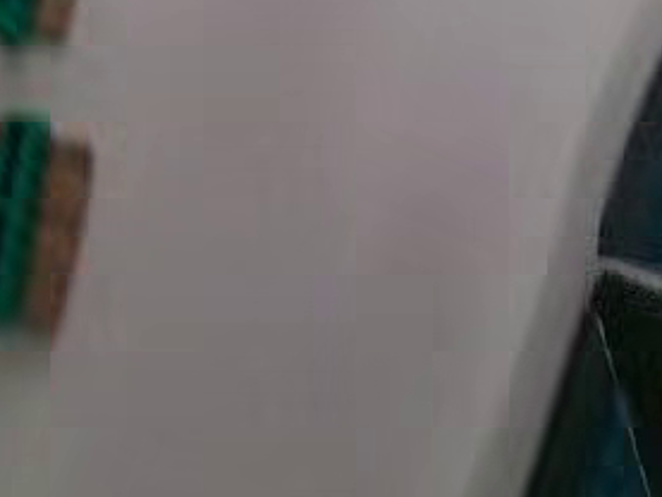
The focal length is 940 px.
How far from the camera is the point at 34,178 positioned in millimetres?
199

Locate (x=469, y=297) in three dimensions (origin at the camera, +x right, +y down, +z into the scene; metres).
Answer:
(0.028, 0.010, 0.200)

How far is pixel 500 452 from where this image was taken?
0.631ft

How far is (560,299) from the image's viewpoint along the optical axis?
199 mm

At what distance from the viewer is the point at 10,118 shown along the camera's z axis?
19.9 centimetres

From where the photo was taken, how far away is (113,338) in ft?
0.661

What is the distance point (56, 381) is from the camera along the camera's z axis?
0.657ft

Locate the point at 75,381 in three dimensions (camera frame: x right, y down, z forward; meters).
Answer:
(-0.056, 0.029, 0.200)

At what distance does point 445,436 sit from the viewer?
19.4 cm

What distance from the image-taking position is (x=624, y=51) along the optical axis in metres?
0.209

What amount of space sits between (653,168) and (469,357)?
0.167ft

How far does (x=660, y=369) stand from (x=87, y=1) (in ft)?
0.554

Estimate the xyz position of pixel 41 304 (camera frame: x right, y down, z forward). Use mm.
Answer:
(-63, 12, 198)

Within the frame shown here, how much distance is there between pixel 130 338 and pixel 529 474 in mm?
86

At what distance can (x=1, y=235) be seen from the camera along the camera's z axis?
19.7 cm
